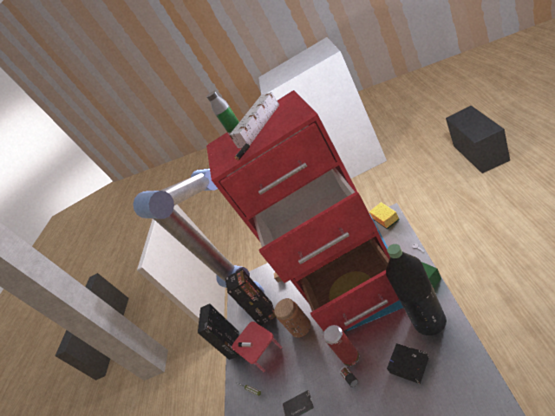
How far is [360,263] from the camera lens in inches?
49.89

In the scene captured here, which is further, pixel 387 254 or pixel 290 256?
pixel 387 254

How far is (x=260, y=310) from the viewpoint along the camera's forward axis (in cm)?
127.6

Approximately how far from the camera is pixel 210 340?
3.942 feet

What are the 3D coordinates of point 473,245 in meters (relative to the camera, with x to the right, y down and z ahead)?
(1.037, 0.200, 1.996)

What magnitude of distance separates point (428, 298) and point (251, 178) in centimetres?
52.1

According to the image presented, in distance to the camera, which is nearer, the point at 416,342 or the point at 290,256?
the point at 290,256

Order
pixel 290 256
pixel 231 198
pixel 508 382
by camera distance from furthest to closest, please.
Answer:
pixel 508 382
pixel 231 198
pixel 290 256

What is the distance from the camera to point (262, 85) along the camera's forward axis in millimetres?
2670

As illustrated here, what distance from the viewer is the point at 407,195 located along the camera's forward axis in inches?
98.77

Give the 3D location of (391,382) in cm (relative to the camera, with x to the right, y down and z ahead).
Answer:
(29.1, 44.6, 96.0)

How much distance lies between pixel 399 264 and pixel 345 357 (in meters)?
0.327

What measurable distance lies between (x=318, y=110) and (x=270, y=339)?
1.824 metres

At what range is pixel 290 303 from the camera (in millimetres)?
1154

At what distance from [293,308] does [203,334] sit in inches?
11.76

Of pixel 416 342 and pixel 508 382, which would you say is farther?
pixel 508 382

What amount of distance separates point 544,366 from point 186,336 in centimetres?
203.3

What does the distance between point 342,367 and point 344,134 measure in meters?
1.972

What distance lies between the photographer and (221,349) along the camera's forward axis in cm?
123.6

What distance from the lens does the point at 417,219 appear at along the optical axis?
2.314 m

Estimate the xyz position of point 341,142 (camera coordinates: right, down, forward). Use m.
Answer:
(0.466, -0.479, 2.754)

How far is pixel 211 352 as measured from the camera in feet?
7.800

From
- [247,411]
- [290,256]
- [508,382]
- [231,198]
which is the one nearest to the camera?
[290,256]
